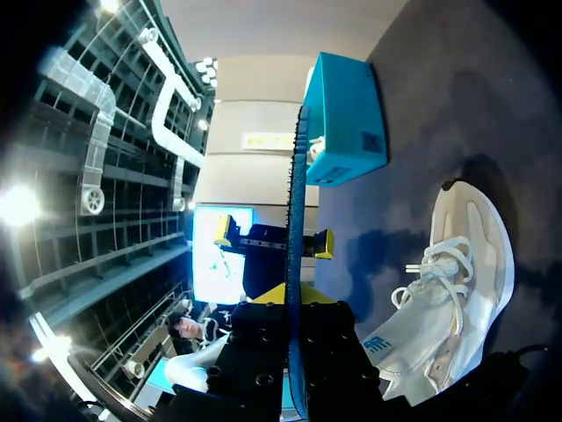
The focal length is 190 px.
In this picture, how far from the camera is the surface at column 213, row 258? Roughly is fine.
6 feet
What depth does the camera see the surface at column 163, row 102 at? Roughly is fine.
10 feet
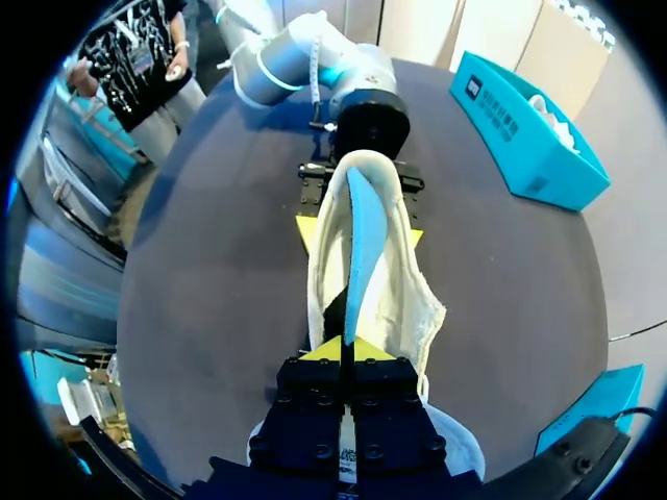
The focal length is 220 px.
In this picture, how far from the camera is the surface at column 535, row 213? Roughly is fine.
1 foot
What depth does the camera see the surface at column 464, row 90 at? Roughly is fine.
1 foot
